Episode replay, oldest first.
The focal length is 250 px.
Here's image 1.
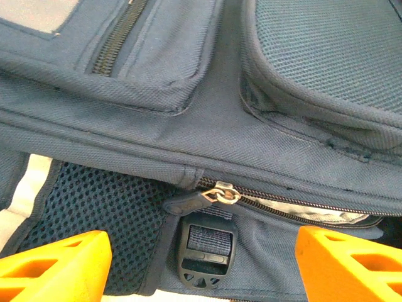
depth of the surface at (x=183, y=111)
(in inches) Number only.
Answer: 4.2
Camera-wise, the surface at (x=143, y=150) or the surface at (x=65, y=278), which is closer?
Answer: surface at (x=65, y=278)
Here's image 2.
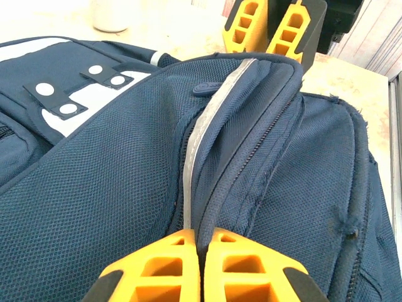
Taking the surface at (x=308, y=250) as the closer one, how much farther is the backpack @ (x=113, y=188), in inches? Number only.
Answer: 1.1
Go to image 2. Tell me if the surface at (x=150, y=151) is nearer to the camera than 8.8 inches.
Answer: Yes.
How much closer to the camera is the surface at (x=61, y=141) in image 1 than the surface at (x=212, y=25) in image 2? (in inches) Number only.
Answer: 19.8
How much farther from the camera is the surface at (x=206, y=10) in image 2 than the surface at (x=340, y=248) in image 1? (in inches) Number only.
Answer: 23.3
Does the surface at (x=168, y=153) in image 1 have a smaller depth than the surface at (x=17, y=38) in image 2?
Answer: Yes.
